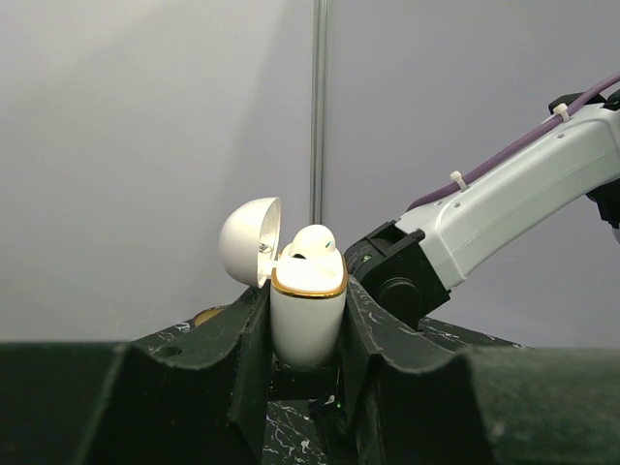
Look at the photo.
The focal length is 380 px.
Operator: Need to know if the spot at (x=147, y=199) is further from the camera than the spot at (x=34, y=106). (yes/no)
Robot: Yes.
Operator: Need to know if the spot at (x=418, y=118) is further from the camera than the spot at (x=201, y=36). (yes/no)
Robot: Yes.
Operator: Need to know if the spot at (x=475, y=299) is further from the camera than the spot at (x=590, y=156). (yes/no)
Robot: Yes.
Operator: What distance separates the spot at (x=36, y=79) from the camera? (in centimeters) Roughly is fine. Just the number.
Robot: 53
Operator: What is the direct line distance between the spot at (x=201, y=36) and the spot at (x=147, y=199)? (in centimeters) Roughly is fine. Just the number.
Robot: 33
